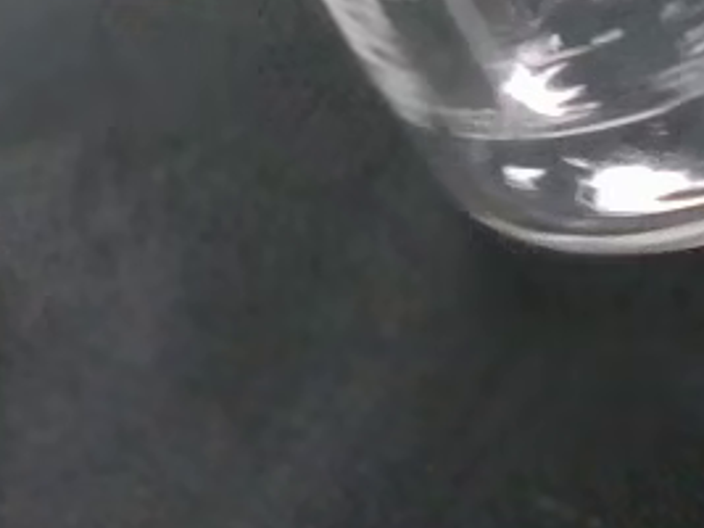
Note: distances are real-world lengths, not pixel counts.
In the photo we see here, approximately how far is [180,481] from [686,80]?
0.067 meters

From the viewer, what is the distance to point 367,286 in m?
0.180

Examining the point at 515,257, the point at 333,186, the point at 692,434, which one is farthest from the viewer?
the point at 333,186

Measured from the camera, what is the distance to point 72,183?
22.1 cm

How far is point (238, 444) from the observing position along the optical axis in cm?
17.3

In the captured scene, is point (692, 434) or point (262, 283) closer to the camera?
point (692, 434)

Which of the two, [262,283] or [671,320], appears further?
[262,283]

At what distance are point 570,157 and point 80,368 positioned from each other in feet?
0.224

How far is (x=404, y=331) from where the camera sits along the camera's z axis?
173mm

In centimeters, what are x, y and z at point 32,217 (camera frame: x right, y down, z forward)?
(-4.4, -0.6, 22.0)

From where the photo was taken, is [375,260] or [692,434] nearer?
[692,434]

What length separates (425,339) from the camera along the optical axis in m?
0.171

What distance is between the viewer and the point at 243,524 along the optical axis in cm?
16.5

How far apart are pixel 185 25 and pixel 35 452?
0.076 metres

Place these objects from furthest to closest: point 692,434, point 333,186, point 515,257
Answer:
point 333,186 → point 515,257 → point 692,434

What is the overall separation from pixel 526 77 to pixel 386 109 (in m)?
0.049

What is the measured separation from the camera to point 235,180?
205 millimetres

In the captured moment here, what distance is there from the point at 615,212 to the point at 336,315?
0.035m

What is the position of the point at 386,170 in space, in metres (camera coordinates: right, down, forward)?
(0.004, -0.011, 0.192)

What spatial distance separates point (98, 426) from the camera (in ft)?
0.608

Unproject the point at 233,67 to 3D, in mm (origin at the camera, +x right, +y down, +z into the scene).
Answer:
(-16, -27, 222)

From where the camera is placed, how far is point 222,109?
0.216 meters
